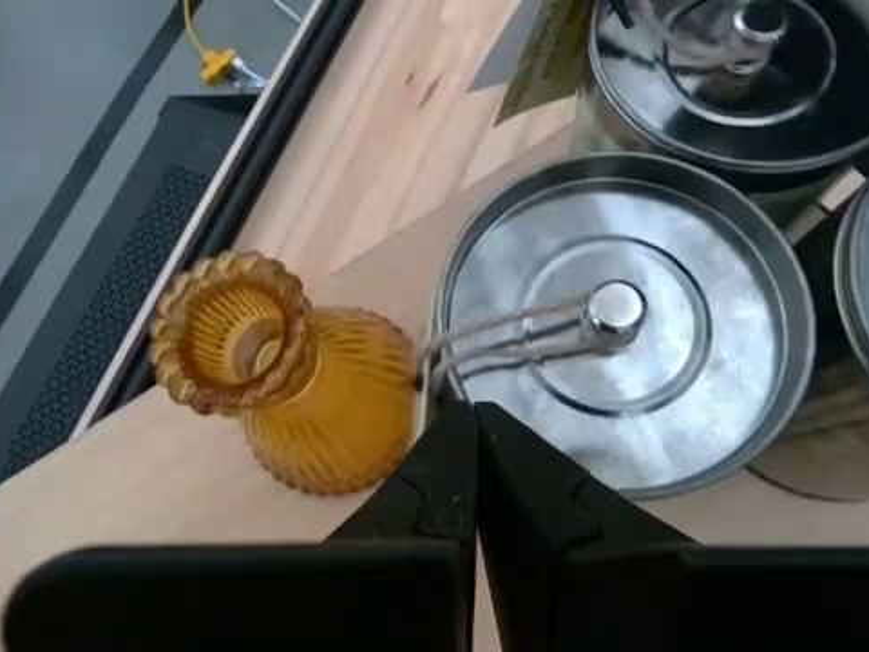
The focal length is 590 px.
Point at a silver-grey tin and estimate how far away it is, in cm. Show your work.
Location: (663, 410)
Endpoints: (471, 218), (794, 409)
Span in pixels = √((794 - 471)² + (409 - 218)²) = 375 px
Actual span ≈ 7.6 cm
Distance = focal length · actual span / span in pixels = 590 · 7.6 / 375 = 12.0 cm
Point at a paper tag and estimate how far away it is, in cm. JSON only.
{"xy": [551, 64], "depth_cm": 16.6}
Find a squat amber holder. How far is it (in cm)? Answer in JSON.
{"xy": [290, 364], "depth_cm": 13.4}
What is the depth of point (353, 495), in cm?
20.6
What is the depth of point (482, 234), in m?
0.136
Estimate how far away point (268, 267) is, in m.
0.137
